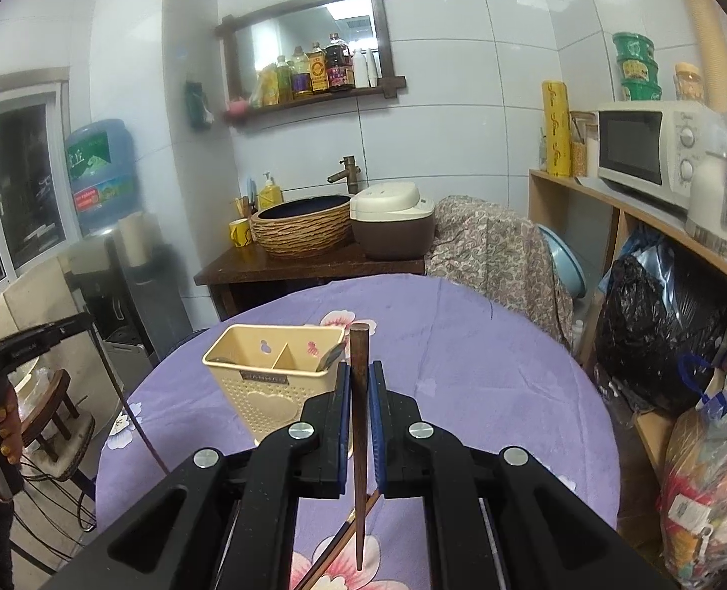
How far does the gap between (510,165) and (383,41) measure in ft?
2.340

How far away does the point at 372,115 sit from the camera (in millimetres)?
1072

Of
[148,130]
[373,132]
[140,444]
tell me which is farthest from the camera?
[373,132]

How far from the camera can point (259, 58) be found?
0.986 meters

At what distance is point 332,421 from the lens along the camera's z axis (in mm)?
82

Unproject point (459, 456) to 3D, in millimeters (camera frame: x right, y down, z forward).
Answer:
(23, 38, 64)

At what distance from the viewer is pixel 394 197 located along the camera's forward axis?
76.9 cm

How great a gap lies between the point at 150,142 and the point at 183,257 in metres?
0.461

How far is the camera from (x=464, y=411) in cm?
37.0

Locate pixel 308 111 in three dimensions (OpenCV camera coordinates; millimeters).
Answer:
(-222, -748, 1087)

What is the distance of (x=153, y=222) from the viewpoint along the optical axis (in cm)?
95.7

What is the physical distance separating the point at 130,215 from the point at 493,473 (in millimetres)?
1075

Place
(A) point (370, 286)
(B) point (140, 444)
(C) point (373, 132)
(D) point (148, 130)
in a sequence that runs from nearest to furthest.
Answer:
1. (B) point (140, 444)
2. (A) point (370, 286)
3. (D) point (148, 130)
4. (C) point (373, 132)

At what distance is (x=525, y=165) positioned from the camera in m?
1.068

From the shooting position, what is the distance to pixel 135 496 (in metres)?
0.260

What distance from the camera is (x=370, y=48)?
3.046 feet

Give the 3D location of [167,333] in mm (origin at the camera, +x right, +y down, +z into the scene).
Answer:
(-760, 151, 1021)

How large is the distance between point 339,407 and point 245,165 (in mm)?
1387

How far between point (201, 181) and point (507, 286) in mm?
1130

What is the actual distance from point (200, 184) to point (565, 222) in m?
1.516

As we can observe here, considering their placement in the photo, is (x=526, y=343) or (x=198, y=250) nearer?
(x=526, y=343)

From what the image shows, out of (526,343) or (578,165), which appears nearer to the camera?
(526,343)

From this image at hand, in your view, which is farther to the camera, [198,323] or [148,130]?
[198,323]
